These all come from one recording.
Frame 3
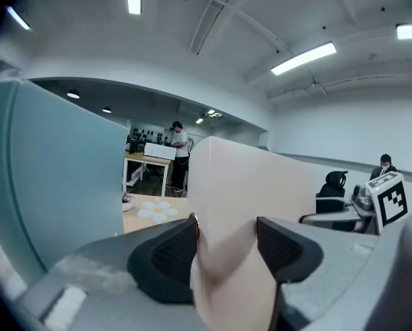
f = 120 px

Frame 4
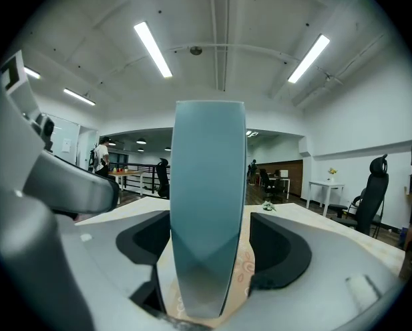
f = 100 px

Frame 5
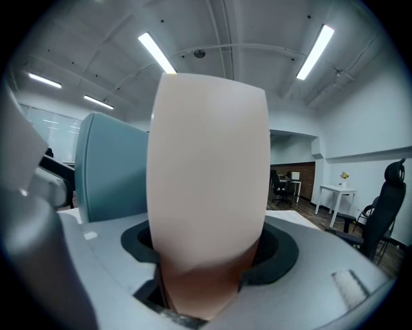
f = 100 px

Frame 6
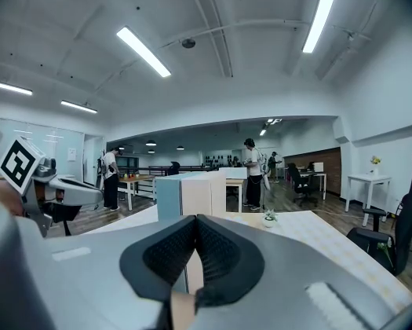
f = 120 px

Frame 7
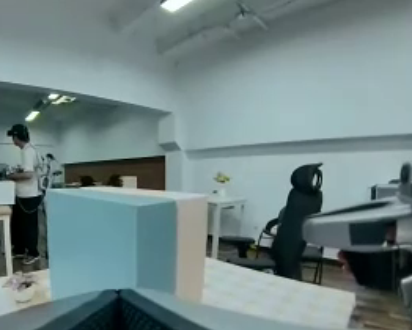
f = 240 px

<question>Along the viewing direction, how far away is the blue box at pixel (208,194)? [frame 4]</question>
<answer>That's 0.09 m.</answer>
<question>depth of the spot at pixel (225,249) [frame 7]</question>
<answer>Approximately 3.23 m.</answer>
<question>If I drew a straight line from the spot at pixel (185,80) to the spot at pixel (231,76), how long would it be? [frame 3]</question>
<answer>1.21 m or so.</answer>
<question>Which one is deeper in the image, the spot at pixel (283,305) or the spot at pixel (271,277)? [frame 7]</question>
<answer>I think the spot at pixel (271,277).</answer>
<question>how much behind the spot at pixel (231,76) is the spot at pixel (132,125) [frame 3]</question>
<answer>It's 2.85 m farther away.</answer>
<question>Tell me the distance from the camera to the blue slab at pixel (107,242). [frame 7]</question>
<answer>About 0.22 m.</answer>
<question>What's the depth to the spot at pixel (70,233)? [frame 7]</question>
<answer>0.28 m, roughly.</answer>
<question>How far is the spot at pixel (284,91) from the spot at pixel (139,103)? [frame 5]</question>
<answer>They're about 5.60 m apart.</answer>
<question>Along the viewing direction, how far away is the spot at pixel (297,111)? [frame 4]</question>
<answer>Its depth is about 2.26 m.</answer>
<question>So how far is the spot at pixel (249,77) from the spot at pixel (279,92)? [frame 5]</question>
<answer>The distance is about 1.08 m.</answer>
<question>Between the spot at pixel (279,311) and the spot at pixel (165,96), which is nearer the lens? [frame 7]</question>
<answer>The spot at pixel (279,311) is closest.</answer>
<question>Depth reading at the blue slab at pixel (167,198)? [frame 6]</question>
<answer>That's 0.24 m.</answer>
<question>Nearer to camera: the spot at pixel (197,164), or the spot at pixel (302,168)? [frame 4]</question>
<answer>Pretty sure it's the spot at pixel (197,164).</answer>
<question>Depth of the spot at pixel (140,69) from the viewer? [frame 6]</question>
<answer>Maybe 2.30 m.</answer>
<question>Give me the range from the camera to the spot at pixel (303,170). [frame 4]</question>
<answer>Estimated at 2.47 m.</answer>
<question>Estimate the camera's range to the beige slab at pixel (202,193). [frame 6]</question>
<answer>0.23 m, roughly.</answer>
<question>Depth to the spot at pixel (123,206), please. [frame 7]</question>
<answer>It's roughly 0.21 m from the lens.</answer>
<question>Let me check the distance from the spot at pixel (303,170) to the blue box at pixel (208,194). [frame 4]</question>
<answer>Estimated: 3.94 m.</answer>
